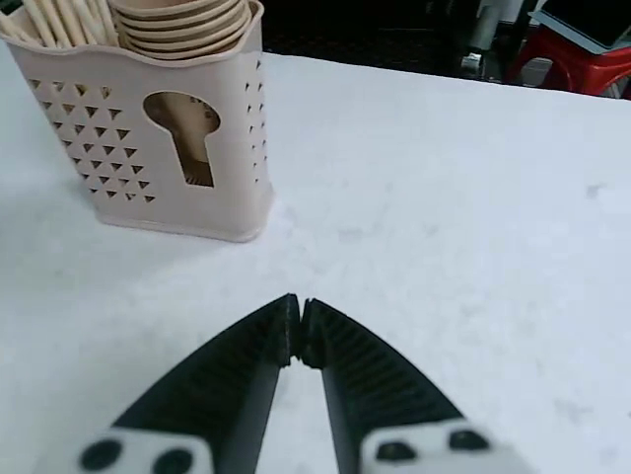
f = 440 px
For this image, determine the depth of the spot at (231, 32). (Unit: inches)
approx. 9.5 in
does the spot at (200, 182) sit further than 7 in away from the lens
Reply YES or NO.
YES
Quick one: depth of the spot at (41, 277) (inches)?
approx. 14.1 in
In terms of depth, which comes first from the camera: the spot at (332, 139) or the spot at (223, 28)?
the spot at (223, 28)
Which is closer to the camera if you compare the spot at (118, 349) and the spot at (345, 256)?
the spot at (118, 349)
